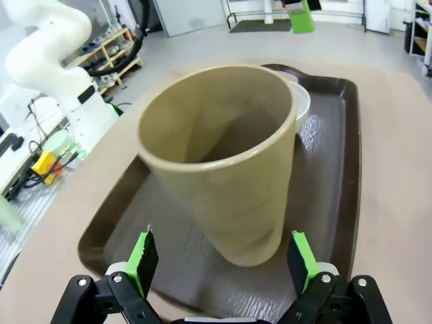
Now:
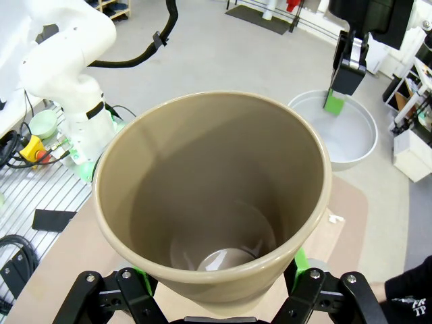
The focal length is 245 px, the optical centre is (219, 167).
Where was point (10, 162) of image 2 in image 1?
[27, 184]
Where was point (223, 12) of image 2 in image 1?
[227, 32]
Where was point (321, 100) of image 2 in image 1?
out of view
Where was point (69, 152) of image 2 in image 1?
[77, 153]
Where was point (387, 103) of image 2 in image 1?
[411, 53]
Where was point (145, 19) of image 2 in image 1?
[157, 63]
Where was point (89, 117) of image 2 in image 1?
[82, 102]
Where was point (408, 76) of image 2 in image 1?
[416, 16]
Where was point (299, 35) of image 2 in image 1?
hidden
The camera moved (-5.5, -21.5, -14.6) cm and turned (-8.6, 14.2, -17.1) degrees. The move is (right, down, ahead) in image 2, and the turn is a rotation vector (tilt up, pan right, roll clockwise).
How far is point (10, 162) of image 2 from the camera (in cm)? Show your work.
Same point in image 1: (27, 184)
Lens distortion: too large to triangulate
Depth by eye ≈ 59.0 cm
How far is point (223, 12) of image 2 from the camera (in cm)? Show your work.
Same point in image 1: (227, 32)
Lens distortion: too large to triangulate
Depth by eye ≈ 320.7 cm
